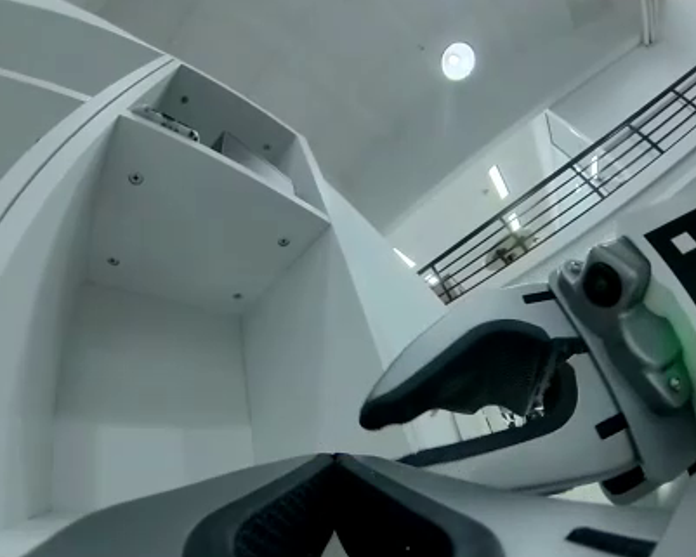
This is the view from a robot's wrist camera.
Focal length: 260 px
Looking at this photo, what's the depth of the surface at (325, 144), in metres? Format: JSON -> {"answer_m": 2.837}
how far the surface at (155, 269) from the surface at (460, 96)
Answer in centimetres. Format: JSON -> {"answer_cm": 346.2}
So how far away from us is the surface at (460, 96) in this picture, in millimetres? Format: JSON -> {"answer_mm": 2646}
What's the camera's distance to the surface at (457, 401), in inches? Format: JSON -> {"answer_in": 5.5}
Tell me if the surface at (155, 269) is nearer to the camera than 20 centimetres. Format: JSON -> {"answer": false}
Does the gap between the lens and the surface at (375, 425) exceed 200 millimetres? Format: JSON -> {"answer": false}
